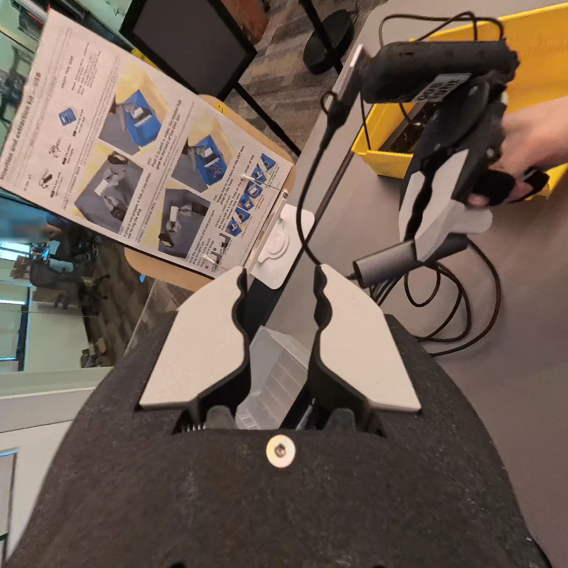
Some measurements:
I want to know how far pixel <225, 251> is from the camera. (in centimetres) Approx. 49.8cm
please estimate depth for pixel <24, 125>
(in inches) Approx. 15.0in
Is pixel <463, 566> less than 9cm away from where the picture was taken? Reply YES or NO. YES
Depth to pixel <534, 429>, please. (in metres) Approx. 0.312m
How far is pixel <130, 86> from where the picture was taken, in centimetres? Approx. 37.9cm
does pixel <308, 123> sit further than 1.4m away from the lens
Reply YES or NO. YES
